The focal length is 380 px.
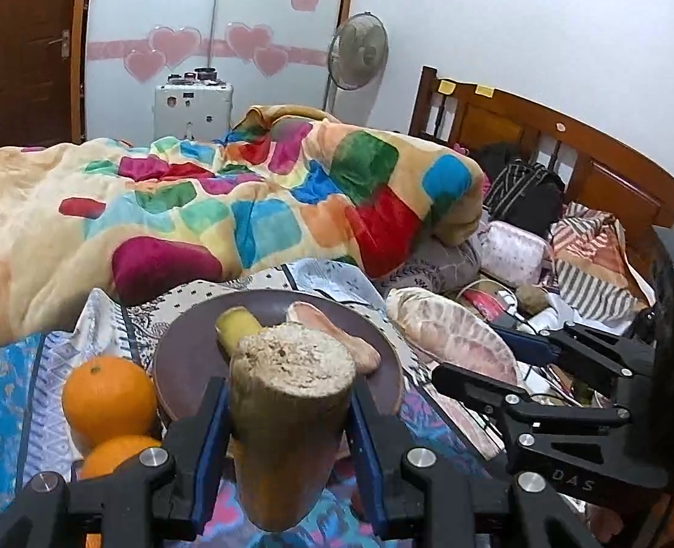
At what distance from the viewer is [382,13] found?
5.569 feet

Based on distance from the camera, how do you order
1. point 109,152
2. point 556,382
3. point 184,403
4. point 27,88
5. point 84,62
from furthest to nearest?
point 27,88 → point 84,62 → point 109,152 → point 556,382 → point 184,403

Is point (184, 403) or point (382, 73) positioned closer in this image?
point (184, 403)

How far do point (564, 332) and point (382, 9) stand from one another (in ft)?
6.935

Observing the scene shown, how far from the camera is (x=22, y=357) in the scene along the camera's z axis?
8.71 inches

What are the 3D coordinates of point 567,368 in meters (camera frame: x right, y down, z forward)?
(0.145, 0.055, 0.194)

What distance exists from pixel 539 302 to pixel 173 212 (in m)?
0.786

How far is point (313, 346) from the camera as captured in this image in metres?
0.110

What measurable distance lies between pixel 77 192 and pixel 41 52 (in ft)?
6.765

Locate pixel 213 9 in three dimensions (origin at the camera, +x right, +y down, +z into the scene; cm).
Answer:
(-60.1, -142.8, 155.2)

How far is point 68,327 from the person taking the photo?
379 millimetres

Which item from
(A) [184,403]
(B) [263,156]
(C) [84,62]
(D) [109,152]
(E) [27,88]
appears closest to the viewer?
(A) [184,403]

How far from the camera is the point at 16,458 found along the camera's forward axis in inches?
6.38

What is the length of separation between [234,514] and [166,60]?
206.3 centimetres

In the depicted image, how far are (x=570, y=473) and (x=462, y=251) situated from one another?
75.4 centimetres

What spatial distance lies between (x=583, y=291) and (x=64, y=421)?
40.37 inches

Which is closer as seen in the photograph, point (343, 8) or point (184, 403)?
point (184, 403)

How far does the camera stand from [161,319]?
12.56 inches

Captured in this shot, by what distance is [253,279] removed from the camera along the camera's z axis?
0.444 meters

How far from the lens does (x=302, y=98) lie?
6.870ft

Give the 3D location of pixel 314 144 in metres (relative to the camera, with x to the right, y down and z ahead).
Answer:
(-0.046, -0.296, 0.822)

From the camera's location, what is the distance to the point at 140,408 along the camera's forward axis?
0.196 m

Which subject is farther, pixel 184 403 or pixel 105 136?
pixel 105 136
